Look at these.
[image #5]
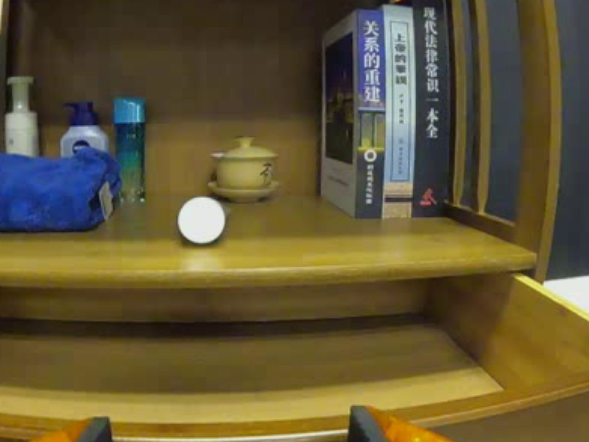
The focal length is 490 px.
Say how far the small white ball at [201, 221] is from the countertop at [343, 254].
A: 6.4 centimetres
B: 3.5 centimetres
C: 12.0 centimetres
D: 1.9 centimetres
C
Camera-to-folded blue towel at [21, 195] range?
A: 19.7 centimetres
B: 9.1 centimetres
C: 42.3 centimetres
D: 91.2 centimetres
C
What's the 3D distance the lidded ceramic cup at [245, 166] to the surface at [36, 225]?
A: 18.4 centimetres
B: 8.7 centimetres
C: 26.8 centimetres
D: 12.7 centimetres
C
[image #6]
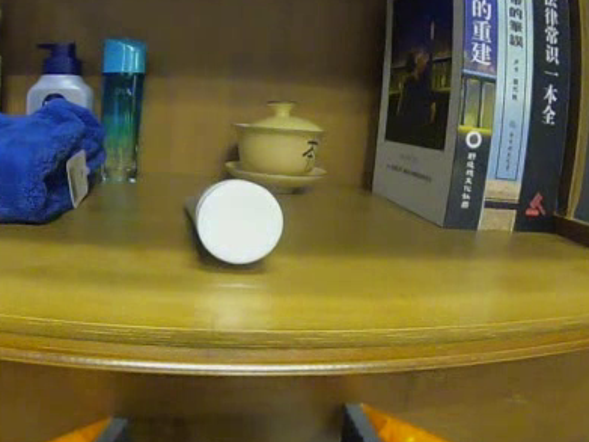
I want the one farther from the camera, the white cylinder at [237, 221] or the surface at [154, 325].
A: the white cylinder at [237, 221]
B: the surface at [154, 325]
A
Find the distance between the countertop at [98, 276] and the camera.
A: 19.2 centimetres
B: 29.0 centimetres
A
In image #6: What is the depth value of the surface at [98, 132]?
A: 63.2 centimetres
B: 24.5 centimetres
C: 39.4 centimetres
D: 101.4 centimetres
C
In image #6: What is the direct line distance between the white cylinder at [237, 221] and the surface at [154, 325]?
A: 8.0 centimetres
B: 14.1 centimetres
A
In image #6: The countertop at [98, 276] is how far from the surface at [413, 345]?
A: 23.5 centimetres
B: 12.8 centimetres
B
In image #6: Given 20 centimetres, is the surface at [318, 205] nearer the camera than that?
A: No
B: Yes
A
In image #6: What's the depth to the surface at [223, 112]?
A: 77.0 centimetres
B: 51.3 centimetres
B
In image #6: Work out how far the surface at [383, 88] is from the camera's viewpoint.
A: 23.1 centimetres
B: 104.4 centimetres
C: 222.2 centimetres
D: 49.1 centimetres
D
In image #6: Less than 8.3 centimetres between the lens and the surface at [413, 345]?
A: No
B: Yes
A
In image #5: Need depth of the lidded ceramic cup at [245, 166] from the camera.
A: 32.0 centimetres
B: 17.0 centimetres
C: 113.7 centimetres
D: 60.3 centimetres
D
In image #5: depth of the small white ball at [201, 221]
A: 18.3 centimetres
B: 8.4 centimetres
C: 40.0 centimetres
C
